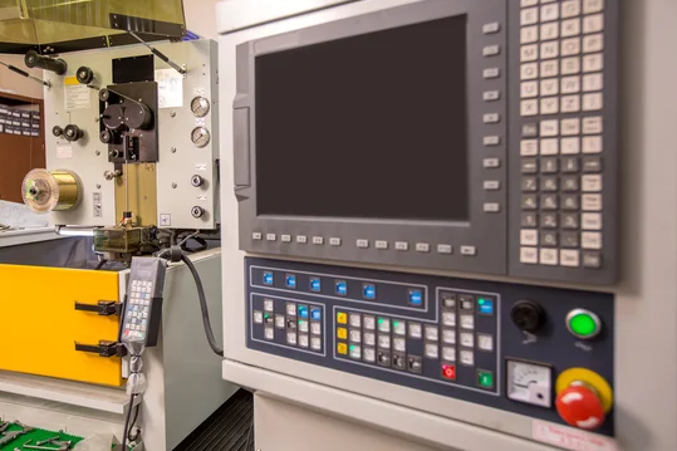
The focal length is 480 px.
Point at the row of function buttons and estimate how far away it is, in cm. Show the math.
Pixel: (366, 244)
Edges: (253, 236), (476, 251)
Size in pixels = sqrt((476 - 253)**2 + (251 - 236)**2) = 224 px
Actual size ~ 27.0 cm
Depth = focal length * actual size / size in pixels = 480 * 27.0 / 224 = 57.9 cm
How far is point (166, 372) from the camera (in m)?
1.001
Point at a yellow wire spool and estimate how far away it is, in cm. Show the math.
Pixel: (52, 190)
Edges: (21, 191), (82, 190)
Size in pixels = sqrt((82 - 21)**2 + (191 - 190)**2) = 61 px
Actual size ~ 16.4 cm
Depth = focal length * actual size / size in pixels = 480 * 16.4 / 61 = 129.0 cm
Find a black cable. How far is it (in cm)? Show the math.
Pixel: (204, 307)
Edges: (184, 253), (219, 356)
Size in pixels = sqrt((219 - 184)**2 + (356 - 253)**2) = 109 px
Actual size ~ 23.8 cm
Depth = focal length * actual size / size in pixels = 480 * 23.8 / 109 = 104.8 cm
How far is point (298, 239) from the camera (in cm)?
65.8
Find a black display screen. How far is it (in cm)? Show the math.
Pixel: (366, 126)
Edges: (258, 158), (466, 93)
Size in pixels = sqrt((466 - 258)**2 + (158 - 93)**2) = 218 px
Actual size ~ 27.7 cm
Depth = focal length * actual size / size in pixels = 480 * 27.7 / 218 = 61.0 cm
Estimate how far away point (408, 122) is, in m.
0.585
